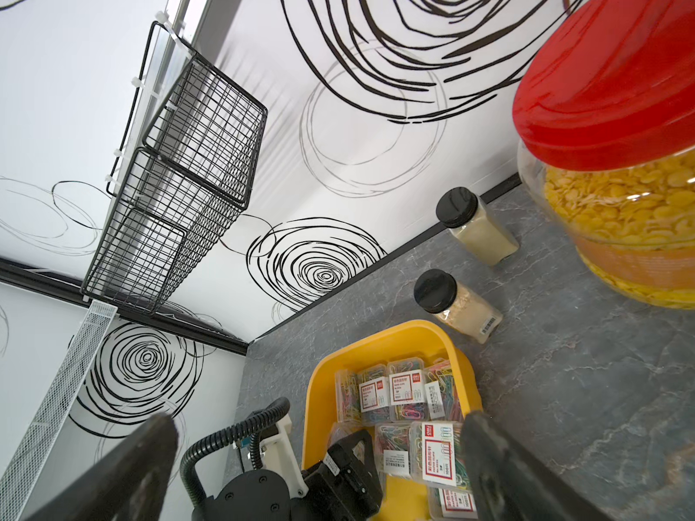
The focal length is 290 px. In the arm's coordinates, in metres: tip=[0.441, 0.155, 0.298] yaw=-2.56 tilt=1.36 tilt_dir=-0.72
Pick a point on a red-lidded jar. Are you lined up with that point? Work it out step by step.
Red-lidded jar: pixel (629, 103)
Where the gripper would land, going straight down: (606, 510)
Error right in the image ≈ 0.133 m
Error up in the image ≈ 0.115 m
Image right, in the arm's axes = (cos(yaw), sin(yaw)) = (cos(-2.56), sin(-2.56)) = (-0.836, -0.549)
Image up, in the arm's axes = (-sin(yaw), cos(yaw)) = (0.549, -0.836)
Move = error right × image right + error up × image up = 0.133 × (-0.836, -0.549) + 0.115 × (0.549, -0.836) = (-0.048, -0.169) m
Target = tip + move = (0.441, 0.155) + (-0.048, -0.169) = (0.393, -0.014) m
Distance to move = √((-0.048)² + (-0.169)²) = 0.176 m
Lined up (within 0.02 m)? 0.176 ≥ 0.02, so no
